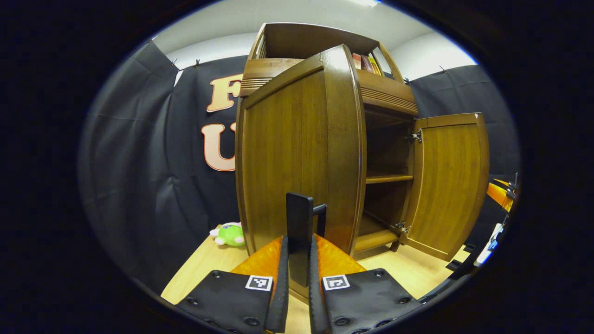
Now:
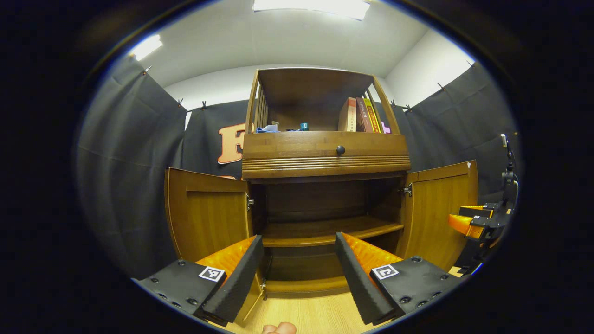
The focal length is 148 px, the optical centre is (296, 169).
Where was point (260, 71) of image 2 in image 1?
[266, 25]
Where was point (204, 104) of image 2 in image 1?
[198, 61]
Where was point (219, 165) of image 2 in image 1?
[207, 114]
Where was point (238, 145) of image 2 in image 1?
[230, 94]
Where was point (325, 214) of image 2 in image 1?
hidden
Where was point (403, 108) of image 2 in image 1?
[403, 81]
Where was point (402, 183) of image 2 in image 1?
[409, 131]
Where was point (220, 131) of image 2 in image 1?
[211, 82]
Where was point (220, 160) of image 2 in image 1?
[209, 109]
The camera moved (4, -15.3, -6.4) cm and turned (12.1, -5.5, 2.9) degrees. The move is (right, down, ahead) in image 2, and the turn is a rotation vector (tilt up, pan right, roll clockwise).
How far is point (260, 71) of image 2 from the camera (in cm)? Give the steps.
Same point in image 1: (266, 25)
Lens distortion: too large to triangulate
Depth: about 57.4 cm
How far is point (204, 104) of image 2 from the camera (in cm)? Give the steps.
Same point in image 1: (198, 61)
Lens distortion: too large to triangulate
Depth: about 107.7 cm
